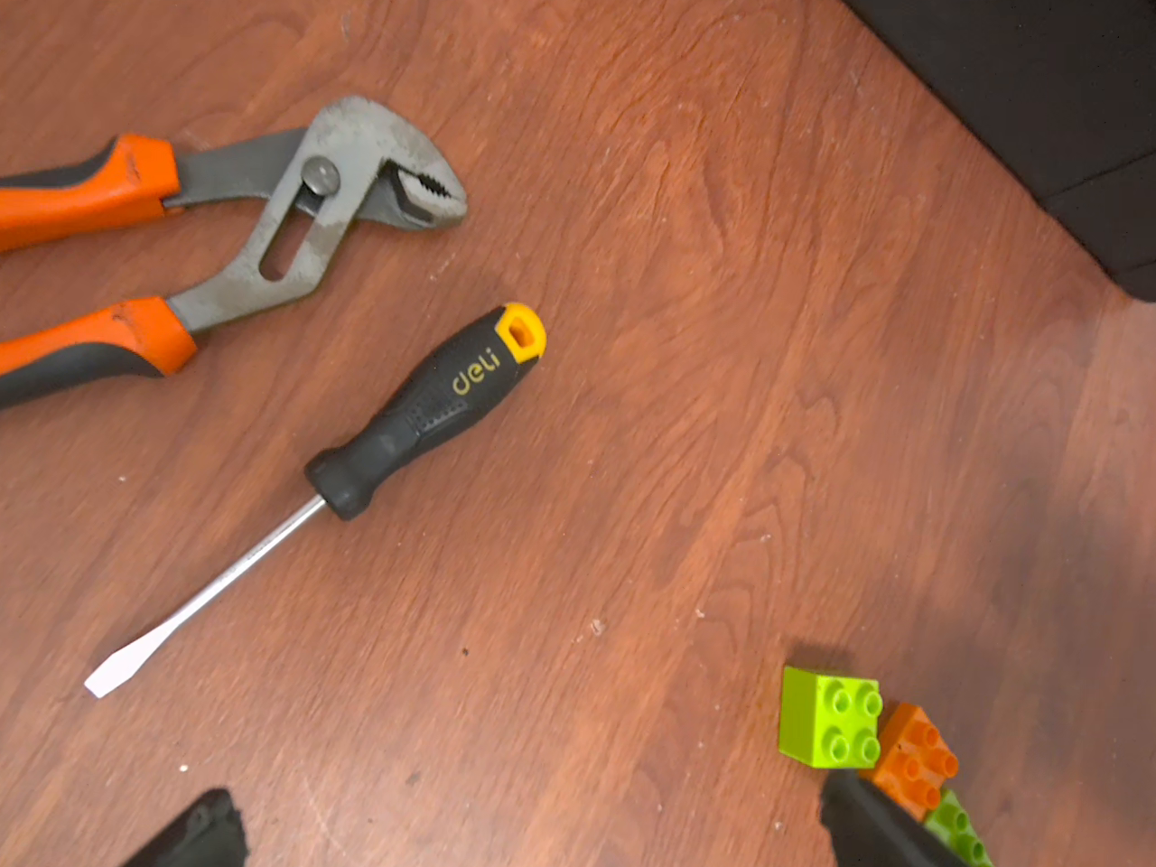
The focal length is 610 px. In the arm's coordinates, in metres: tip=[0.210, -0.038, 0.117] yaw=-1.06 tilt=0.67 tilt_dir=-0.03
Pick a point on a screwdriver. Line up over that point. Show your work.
Screwdriver: pixel (468, 376)
Spot straight below the gripper: (412, 646)
Error right in the picture: about 0.012 m
Error up in the picture: about 0.083 m
Picture right, in the arm's axes = (cos(yaw), sin(yaw)) = (cos(-1.06), sin(-1.06)) = (0.489, -0.872)
Picture up, in the arm's axes = (-sin(yaw), cos(yaw)) = (0.872, 0.489)
Move = error right * picture right + error up * picture up = 0.012 * (0.489, -0.872) + 0.083 * (0.872, 0.489) = (0.078, 0.030) m
New position = tip + move = (0.210, -0.038) + (0.078, 0.030) = (0.288, -0.008) m
Length of the move = sqrt(0.078^2 + 0.030^2) = 0.084 m
Lined up to begin with (within 0.02 m)? 0.084 >= 0.02, so no
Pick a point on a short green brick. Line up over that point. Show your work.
Short green brick: pixel (829, 710)
Spot straight below the gripper: (412, 646)
Error right in the picture: about 0.158 m
Error up in the picture: about -0.030 m
Picture right, in the arm's axes = (cos(yaw), sin(yaw)) = (cos(-1.06), sin(-1.06)) = (0.489, -0.872)
Picture up, in the arm's axes = (-sin(yaw), cos(yaw)) = (0.872, 0.489)
Move = error right * picture right + error up * picture up = 0.158 * (0.489, -0.872) + (-0.030) * (0.872, 0.489) = (0.051, -0.152) m
New position = tip + move = (0.210, -0.038) + (0.051, -0.152) = (0.261, -0.190) m
Length of the move = sqrt(0.051^2 + (-0.152)^2) = 0.160 m
Lined up to begin with (within 0.02 m)? 0.160 >= 0.02, so no
